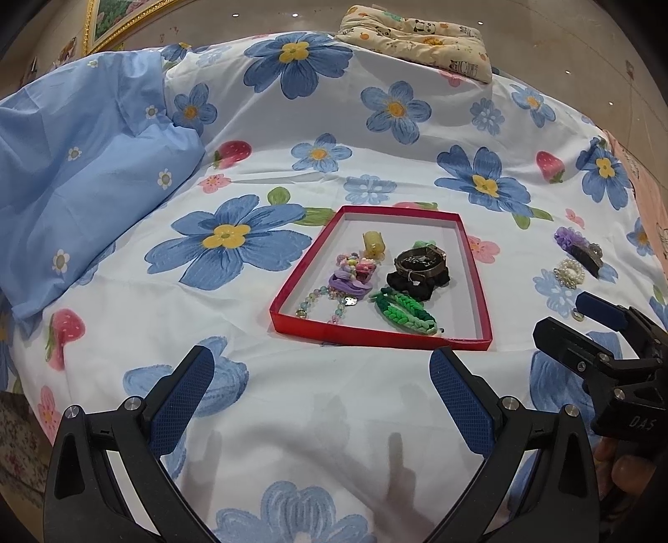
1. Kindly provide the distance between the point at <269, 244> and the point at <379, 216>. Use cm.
Approx. 19.9 cm
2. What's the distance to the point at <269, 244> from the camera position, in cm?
Approx. 37.9 cm
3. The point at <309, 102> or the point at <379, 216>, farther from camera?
The point at <309, 102>
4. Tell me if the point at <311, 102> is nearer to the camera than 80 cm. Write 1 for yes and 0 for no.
1
